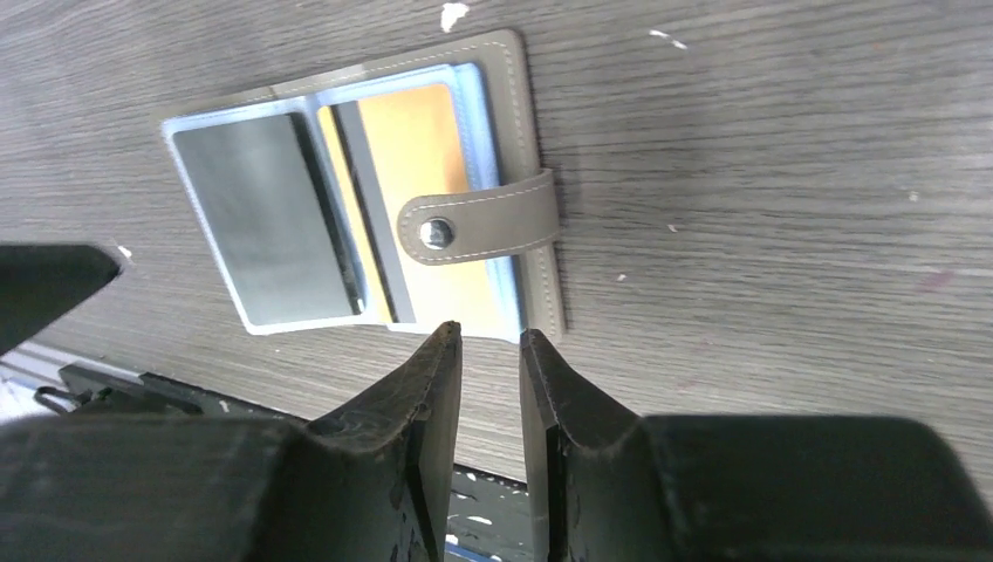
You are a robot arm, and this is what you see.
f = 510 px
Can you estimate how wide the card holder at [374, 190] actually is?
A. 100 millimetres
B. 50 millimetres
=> A
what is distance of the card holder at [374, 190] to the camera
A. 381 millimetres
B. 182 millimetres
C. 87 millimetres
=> B
